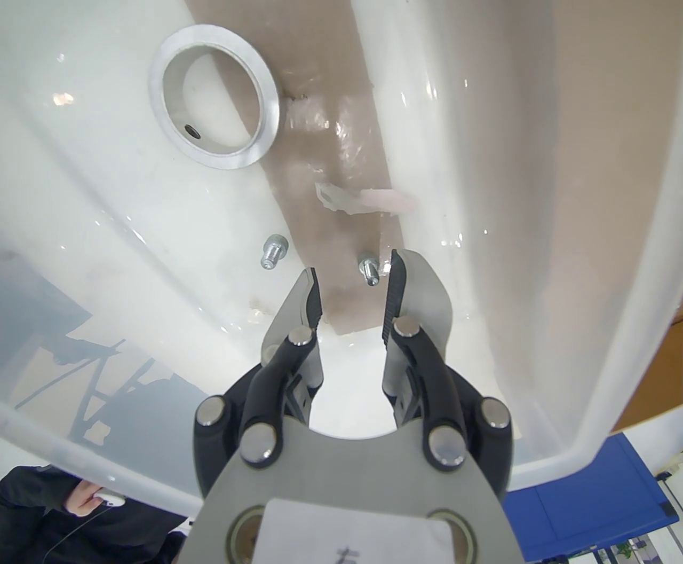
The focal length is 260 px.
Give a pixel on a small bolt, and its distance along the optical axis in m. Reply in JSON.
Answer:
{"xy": [368, 269], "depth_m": 0.145}

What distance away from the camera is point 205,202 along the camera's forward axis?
0.129 m

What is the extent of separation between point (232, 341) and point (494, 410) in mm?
176

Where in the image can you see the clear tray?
[613,374]

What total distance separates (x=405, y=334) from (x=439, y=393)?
2.2 centimetres

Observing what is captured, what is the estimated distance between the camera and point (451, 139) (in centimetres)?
12.0

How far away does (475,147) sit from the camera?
118 mm

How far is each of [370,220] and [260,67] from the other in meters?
0.083

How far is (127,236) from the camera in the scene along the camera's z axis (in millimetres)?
135

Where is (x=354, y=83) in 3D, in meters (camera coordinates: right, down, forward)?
(0.002, -0.078, 0.106)

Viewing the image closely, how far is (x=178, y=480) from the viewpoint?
0.396ft

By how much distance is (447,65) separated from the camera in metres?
0.103

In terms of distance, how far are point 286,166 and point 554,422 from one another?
0.178m

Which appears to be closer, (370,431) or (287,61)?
(287,61)

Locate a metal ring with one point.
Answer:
(213,98)

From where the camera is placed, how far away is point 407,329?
0.290ft

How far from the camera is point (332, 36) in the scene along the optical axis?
96 millimetres

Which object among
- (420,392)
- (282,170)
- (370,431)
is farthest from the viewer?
(370,431)

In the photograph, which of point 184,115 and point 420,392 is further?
point 184,115

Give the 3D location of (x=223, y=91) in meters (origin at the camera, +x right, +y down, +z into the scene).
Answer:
(-0.053, -0.074, 0.103)
